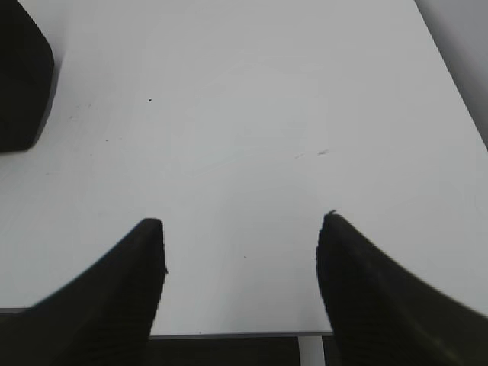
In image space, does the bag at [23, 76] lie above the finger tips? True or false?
true
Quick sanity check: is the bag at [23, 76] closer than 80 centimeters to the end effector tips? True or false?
true
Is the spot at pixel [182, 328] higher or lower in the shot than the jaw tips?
lower
